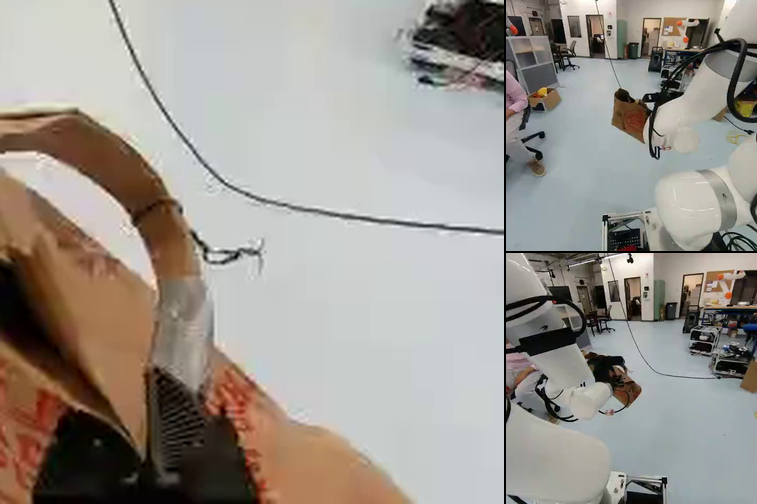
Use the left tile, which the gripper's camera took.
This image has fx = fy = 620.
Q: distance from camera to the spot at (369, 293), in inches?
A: roughly 63.2 in
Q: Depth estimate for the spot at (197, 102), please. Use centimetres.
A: roughly 231.7 cm
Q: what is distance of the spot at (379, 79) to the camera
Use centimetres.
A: roughly 269.4 cm
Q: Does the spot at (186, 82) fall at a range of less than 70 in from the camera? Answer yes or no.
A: no
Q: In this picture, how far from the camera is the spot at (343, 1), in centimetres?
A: roughly 346.2 cm
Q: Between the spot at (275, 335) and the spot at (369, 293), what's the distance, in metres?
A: roughly 0.300 m
